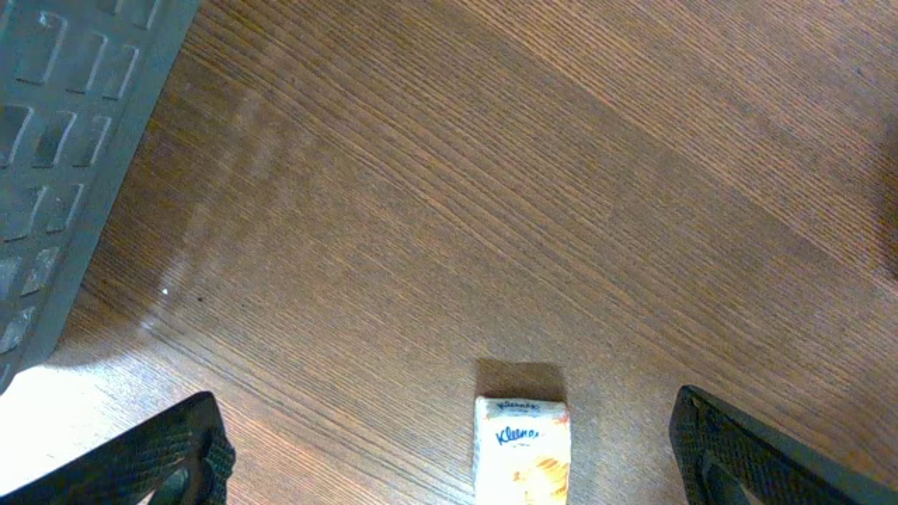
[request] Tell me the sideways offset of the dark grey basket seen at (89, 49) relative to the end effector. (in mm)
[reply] 155 mm to the left
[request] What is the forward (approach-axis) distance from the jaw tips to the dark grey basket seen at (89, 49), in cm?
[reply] 14.2 cm
